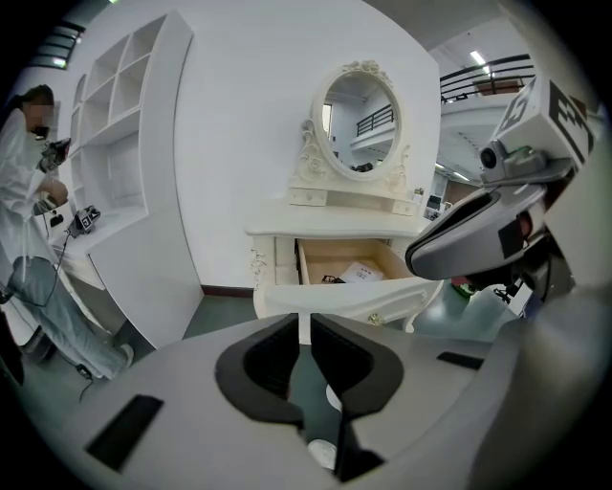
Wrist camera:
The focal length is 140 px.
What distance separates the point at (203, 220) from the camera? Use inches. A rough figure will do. 30 inches.
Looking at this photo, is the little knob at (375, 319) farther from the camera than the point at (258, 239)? No.
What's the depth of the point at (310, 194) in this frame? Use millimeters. 619 millimeters.
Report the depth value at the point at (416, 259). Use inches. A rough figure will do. 3 inches.
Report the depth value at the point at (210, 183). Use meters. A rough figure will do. 0.67 meters.
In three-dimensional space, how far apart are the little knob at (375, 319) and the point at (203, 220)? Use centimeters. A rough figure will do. 96 centimeters.
